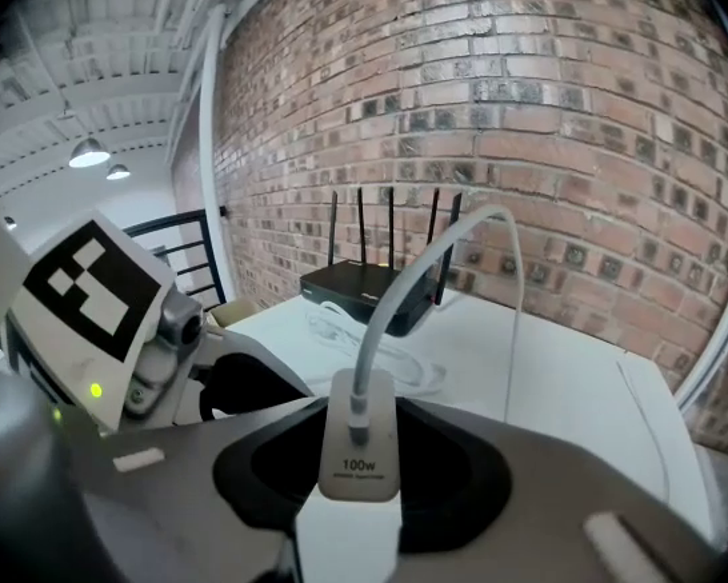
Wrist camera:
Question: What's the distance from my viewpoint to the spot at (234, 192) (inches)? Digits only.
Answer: 45.1

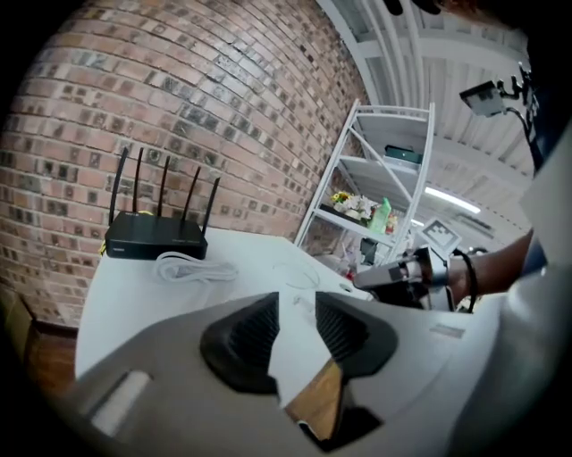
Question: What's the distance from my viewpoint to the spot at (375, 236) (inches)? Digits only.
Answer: 25.1

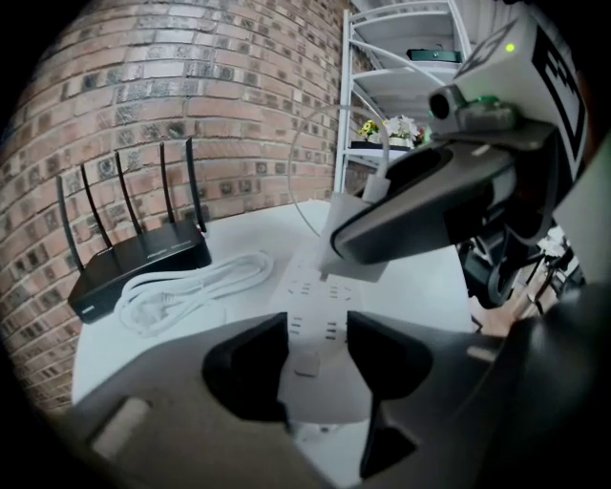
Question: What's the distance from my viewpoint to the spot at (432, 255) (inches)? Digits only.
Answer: 10.1

